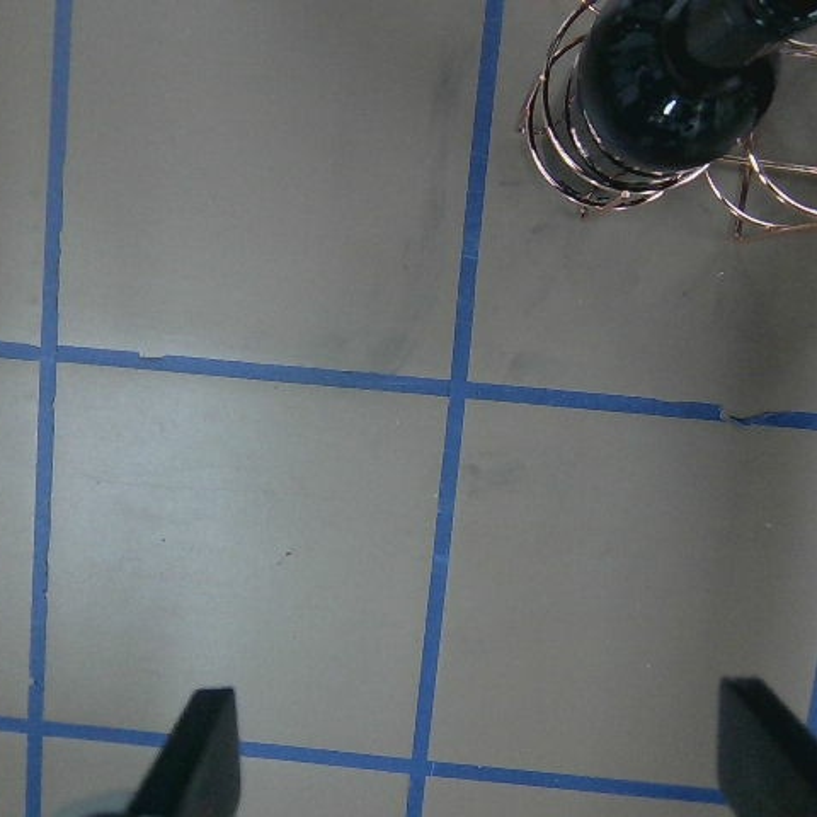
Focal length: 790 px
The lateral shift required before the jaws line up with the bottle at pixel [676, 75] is 8 centimeters to the right.
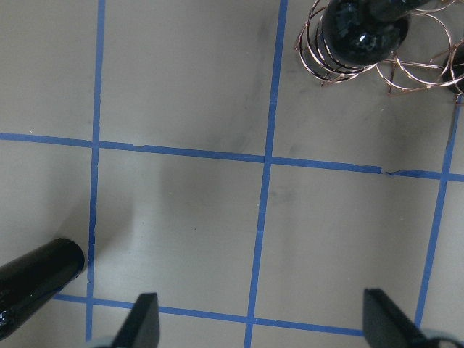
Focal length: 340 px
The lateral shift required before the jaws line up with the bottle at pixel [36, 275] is 25 centimeters to the left.
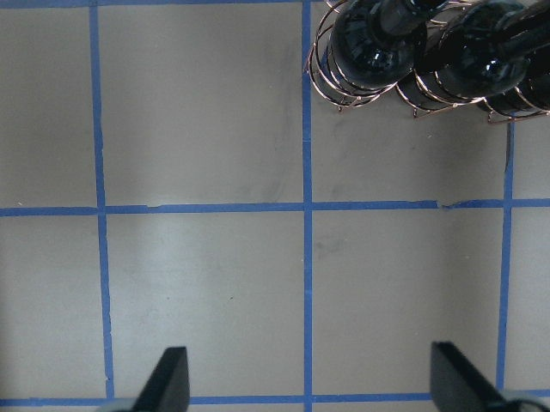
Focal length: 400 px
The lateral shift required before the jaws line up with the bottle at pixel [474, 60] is 13 centimeters to the right.
